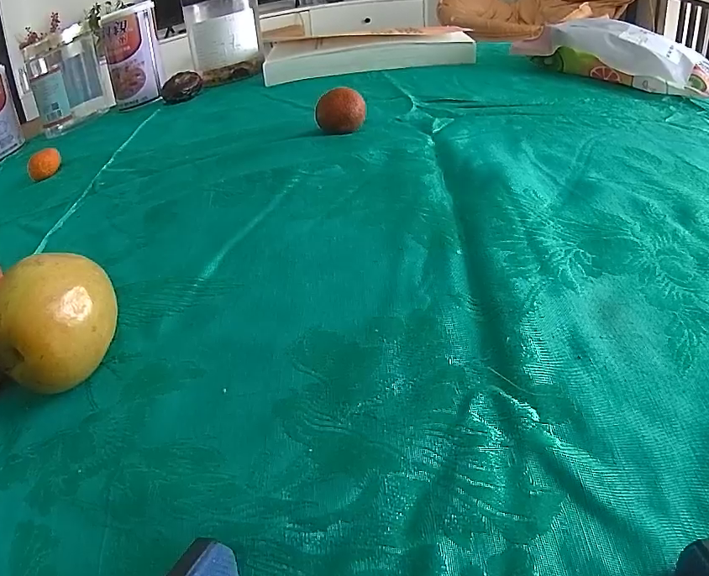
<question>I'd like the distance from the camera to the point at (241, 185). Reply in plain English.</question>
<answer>I'd say 0.282 m.</answer>
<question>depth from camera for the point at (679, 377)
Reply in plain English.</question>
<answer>It's 0.133 m away.</answer>
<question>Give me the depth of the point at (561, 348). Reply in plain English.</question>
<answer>Approximately 0.150 m.</answer>
